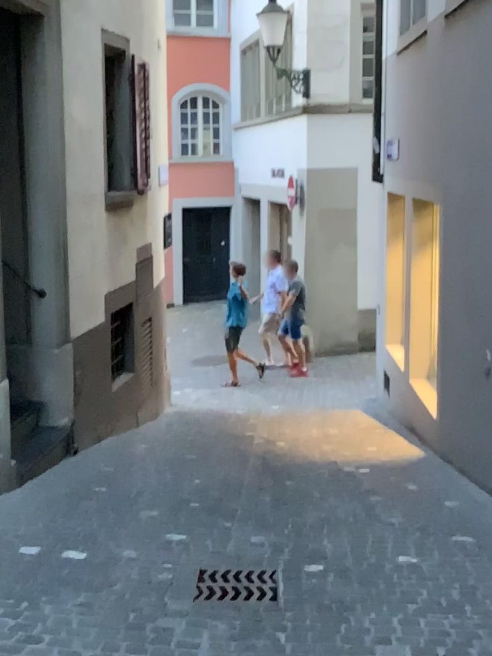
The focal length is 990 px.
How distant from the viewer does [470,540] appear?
4.96 m

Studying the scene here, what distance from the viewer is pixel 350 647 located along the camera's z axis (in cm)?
360

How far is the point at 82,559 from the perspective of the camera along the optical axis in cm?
450

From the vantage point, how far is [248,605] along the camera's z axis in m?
4.03

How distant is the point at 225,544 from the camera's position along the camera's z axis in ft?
15.9

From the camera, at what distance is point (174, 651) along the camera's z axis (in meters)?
3.52

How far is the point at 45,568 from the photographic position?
433 cm
